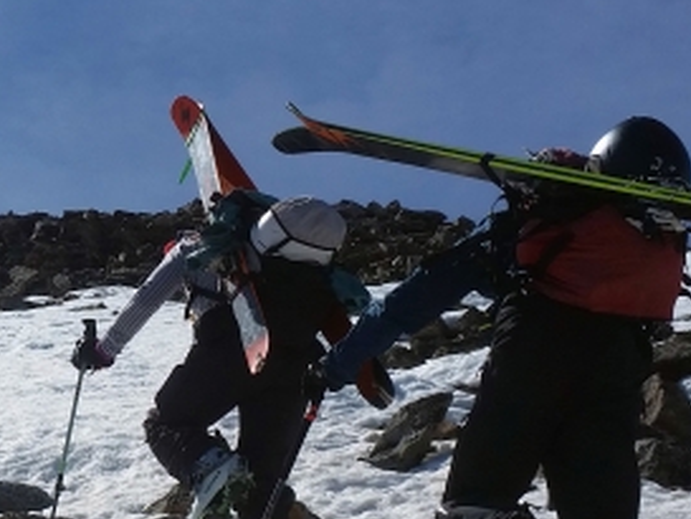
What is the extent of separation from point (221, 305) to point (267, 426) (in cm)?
74

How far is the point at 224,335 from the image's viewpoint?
24.4ft

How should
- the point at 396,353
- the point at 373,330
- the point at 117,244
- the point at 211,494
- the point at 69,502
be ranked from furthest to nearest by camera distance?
the point at 117,244 > the point at 396,353 > the point at 69,502 > the point at 211,494 > the point at 373,330

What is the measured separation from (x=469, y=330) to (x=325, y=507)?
563cm

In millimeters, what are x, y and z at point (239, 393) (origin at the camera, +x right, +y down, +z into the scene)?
(-593, 749, 7312)

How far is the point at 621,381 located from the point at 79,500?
17.3 ft

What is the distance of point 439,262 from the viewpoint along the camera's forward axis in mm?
5734

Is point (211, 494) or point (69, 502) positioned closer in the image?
point (211, 494)

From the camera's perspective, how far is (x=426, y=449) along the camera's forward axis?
9.96 m

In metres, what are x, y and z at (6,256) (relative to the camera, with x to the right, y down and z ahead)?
(-6.42, -0.04, 24.26)

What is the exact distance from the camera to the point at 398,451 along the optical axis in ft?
32.6

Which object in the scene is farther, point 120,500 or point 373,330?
point 120,500

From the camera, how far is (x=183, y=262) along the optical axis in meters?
7.52

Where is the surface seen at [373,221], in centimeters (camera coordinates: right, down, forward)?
(50, -75, 2665)

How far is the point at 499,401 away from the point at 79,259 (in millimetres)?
19180

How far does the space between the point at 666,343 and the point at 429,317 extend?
21.3ft

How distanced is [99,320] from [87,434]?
7153 millimetres

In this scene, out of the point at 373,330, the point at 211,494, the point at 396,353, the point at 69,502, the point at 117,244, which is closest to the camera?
the point at 373,330

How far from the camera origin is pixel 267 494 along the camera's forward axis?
23.9 ft

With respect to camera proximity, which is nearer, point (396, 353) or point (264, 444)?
point (264, 444)

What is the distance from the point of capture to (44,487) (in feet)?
32.5

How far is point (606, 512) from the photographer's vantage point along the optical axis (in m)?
5.38

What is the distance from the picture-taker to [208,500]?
6885 millimetres
